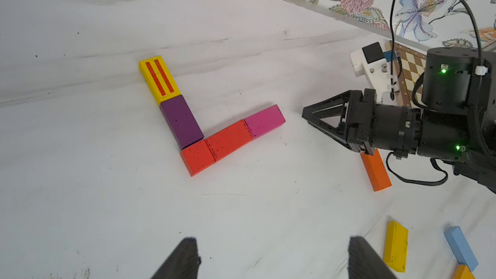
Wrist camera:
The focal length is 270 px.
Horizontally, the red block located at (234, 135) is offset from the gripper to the left.
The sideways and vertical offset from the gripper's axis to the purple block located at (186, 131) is 10.6 centimeters to the left and 8.6 centimeters down.
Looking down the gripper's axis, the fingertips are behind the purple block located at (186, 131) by 21.1 centimeters.
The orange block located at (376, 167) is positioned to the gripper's right.
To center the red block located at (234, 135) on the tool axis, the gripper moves 5.2 centimeters to the left and 10.4 centimeters down.
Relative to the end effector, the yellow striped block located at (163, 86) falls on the left.
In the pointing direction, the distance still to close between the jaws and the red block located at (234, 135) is 22.9 centimeters.
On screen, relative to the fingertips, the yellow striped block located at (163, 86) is higher.
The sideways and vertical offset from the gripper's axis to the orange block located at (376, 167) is 16.7 centimeters to the right and 19.5 centimeters down.
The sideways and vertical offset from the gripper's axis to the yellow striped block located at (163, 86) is 13.8 centimeters to the left and 4.5 centimeters down.
